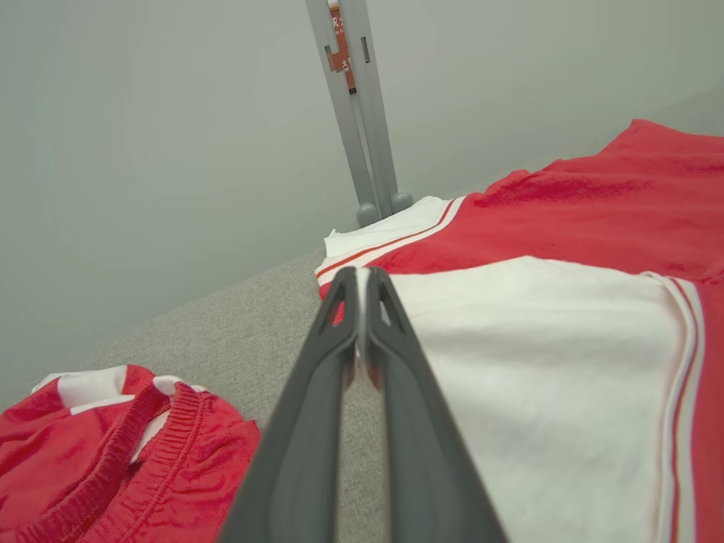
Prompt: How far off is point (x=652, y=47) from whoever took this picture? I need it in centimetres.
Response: 73

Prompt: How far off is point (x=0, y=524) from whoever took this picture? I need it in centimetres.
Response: 15

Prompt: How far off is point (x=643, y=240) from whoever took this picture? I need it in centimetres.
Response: 24

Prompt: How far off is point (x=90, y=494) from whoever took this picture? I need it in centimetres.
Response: 17

